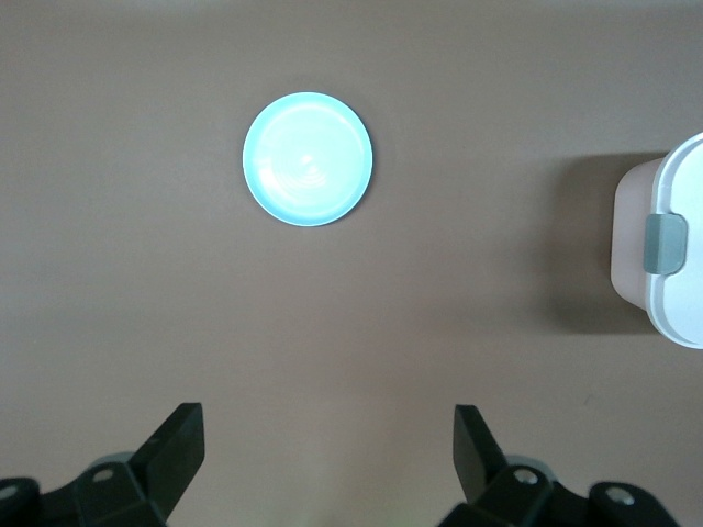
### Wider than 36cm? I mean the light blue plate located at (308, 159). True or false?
False.

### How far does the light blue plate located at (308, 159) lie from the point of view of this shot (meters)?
Approximately 0.610m.

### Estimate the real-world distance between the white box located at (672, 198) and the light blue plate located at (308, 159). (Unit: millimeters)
Approximately 443mm.

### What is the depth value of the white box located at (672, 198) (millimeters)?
Approximately 445mm.

